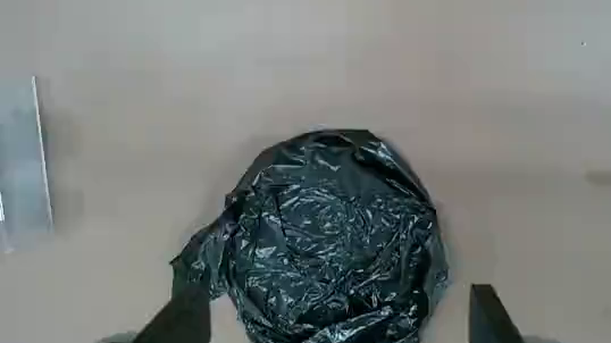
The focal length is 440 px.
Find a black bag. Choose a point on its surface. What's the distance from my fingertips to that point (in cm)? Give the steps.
Where the fingertips would meet: at (342, 291), depth: about 15.6 cm
Black bag: at (324, 249), depth: about 64.0 cm
Forward = object depth - fingertip depth = 64.0 - 15.6 = 48.4 cm
Right of the fingertips: about -5.1 cm
Down from the fingertips: about 9.6 cm
Distance = sqrt(forward^2 + right^2 + down^2) = sqrt(48.4^2 + (-5.1)^2 + 9.6^2) = 49.6 cm
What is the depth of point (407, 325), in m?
0.613
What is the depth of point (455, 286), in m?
0.651
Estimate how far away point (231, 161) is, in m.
0.626
